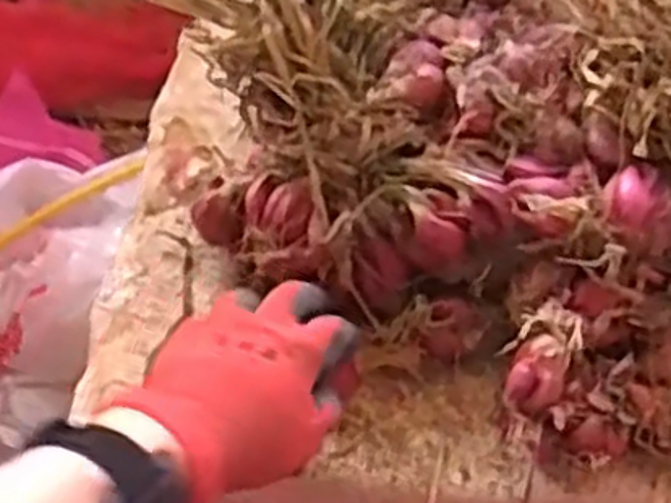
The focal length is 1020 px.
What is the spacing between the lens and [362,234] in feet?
1.988

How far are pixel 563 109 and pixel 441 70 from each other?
74 millimetres

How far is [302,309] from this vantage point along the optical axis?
543 mm

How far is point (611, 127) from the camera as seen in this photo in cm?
56.2

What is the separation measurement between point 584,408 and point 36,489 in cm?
30.2

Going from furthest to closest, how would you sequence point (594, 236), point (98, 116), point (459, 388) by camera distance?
point (98, 116) → point (459, 388) → point (594, 236)

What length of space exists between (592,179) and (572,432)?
14.2cm

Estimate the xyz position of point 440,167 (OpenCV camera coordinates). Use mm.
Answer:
(59, -47, 570)

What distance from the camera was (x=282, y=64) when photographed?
576 mm

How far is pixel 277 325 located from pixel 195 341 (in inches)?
1.77

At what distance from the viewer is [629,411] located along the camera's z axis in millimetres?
553

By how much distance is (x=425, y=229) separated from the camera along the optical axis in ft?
1.857

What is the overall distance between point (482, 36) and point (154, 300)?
0.262 metres

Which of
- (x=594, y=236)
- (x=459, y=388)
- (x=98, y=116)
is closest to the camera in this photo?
(x=594, y=236)

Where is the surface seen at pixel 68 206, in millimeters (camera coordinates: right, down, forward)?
(-243, -41, 967)

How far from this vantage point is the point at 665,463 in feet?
1.857

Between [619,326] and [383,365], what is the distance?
0.142m

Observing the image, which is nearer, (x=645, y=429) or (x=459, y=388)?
(x=645, y=429)

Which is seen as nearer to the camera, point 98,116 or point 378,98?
point 378,98

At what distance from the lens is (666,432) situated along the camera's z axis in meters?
0.561

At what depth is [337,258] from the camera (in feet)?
1.978

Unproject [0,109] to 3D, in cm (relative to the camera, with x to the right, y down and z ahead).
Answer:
(-32.8, -14.0, 104.8)
